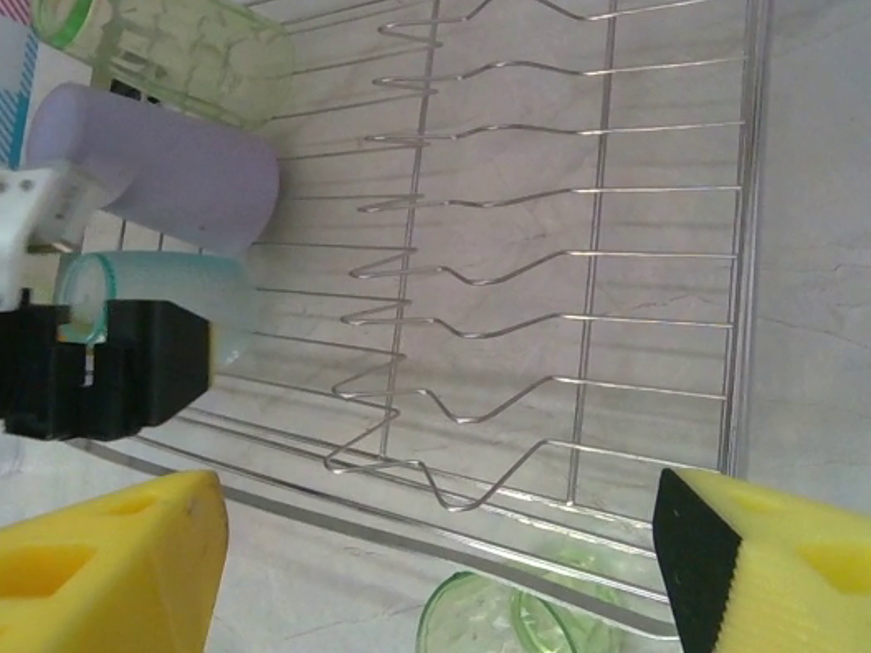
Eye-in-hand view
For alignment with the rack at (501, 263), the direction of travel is right.
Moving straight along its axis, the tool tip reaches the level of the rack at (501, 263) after 0.258 metres.
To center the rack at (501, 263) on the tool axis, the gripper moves 0.037 metres to the right and 0.091 metres down.
